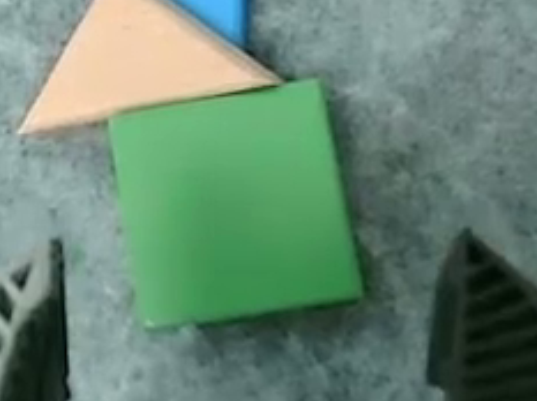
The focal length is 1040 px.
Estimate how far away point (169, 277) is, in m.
0.148
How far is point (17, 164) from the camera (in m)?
0.170
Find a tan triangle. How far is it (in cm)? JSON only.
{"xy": [139, 51], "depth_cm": 15.6}
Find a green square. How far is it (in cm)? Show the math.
Pixel: (231, 194)
Opposite edges: (125, 226), (343, 187)
Size in the image = √((343 - 125)² + (226 - 187)²) = 221 px
Actual size ≈ 3.2 cm
Distance = focal length · actual size / size in the image = 1040 · 3.2 / 221 = 15.1 cm
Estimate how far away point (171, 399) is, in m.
0.154
